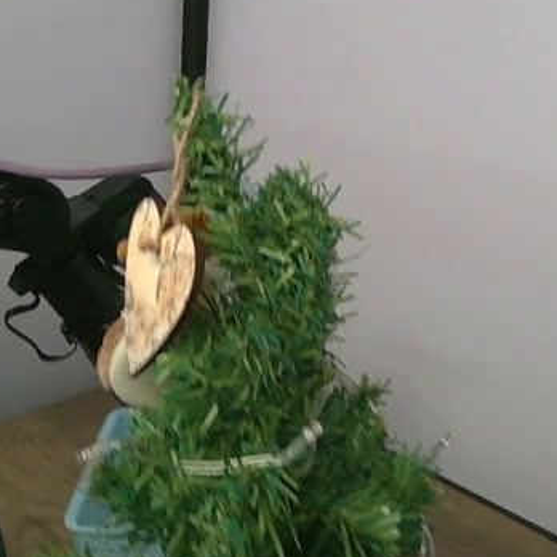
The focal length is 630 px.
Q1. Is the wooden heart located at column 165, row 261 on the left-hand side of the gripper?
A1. Yes

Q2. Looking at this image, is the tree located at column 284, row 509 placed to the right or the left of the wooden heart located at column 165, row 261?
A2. Right

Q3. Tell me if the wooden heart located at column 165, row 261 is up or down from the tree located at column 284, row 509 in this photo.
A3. Up

